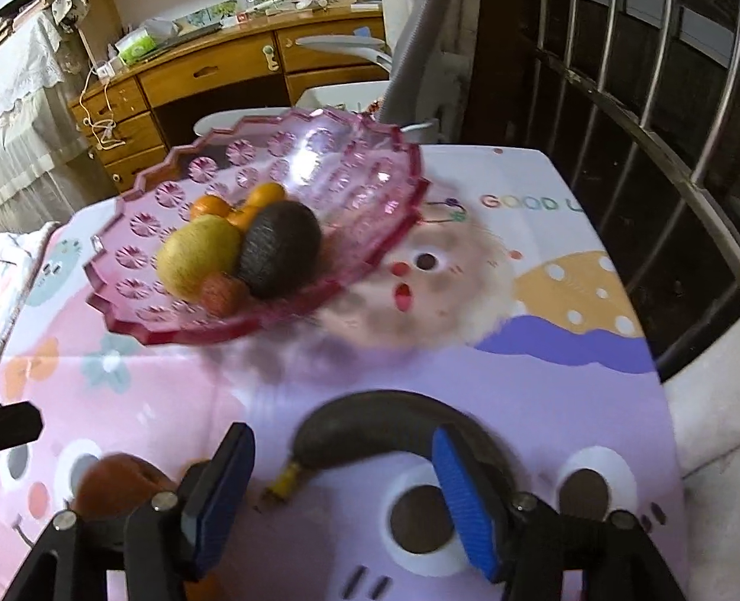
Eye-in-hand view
Q1. For this image, determine the depth of the overripe dark banana at (383, 419). Roughly is fine.
A1. 18 centimetres

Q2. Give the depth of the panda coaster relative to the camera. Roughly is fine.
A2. not in this picture

Q3. Is there a wooden desk in this image? Write 1 for yes and 0 for no.
A3. 1

Q4. Please tell me whether the point at (627, 241) or the point at (218, 359) is farther from the camera.
A4. the point at (627, 241)

